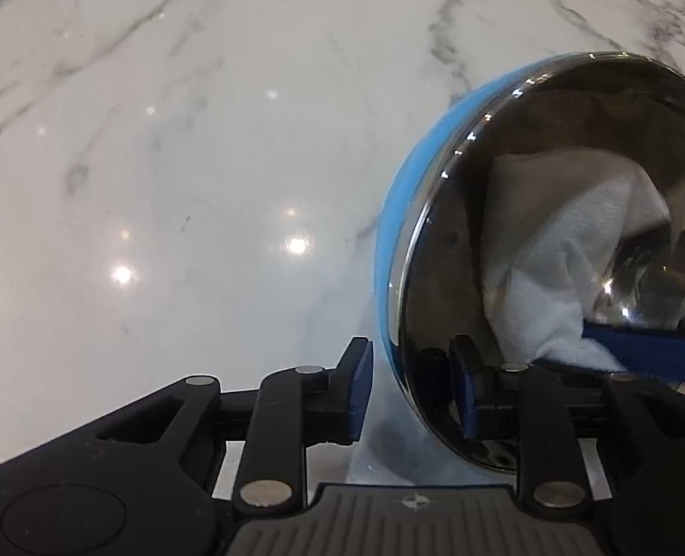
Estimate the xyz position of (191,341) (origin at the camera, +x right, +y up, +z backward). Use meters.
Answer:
(-0.059, -0.025, -0.188)

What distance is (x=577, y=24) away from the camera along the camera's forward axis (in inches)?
13.13

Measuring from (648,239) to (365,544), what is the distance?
0.490 feet

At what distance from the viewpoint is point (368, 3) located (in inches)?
12.75

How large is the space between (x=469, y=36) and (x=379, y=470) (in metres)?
0.283

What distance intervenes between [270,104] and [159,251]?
0.105 m

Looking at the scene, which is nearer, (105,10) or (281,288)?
(281,288)

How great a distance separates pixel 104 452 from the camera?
0.070m

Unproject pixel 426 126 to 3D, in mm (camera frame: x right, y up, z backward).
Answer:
(44, 81, -255)

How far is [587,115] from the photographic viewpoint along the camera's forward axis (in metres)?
0.129

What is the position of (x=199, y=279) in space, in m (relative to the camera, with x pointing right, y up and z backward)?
(-0.060, -0.001, -0.203)

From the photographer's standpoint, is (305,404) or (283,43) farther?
(283,43)

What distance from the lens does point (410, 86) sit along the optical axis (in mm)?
272

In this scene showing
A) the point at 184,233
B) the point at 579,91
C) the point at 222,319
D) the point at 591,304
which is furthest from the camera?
the point at 184,233

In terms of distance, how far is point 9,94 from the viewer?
0.264 meters

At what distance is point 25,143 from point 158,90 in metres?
0.088

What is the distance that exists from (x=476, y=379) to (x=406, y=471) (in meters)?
0.078

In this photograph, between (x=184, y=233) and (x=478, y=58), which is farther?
(x=478, y=58)

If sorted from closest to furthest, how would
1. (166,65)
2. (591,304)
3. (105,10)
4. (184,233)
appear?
(591,304)
(184,233)
(166,65)
(105,10)

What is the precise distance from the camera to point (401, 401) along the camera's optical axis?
17.9 centimetres

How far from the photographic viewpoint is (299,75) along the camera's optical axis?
0.273 meters

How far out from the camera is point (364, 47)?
0.292 metres

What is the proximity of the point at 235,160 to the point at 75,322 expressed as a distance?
0.356ft
